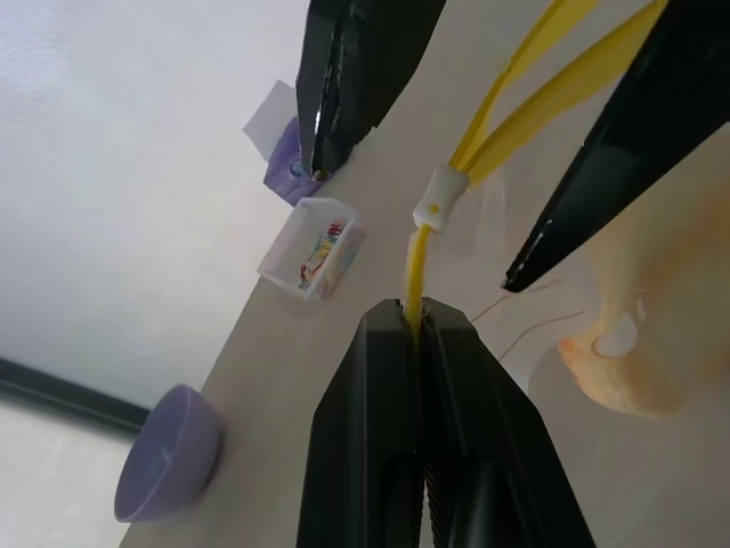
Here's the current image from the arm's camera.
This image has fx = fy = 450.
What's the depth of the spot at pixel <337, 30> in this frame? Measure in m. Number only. 0.078
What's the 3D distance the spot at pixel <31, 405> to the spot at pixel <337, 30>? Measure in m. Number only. 0.866
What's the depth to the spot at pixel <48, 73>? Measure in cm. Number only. 67.0
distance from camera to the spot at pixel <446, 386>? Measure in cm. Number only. 6.6
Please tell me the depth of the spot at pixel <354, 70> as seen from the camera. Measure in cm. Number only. 8.3
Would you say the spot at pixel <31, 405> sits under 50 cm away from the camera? no
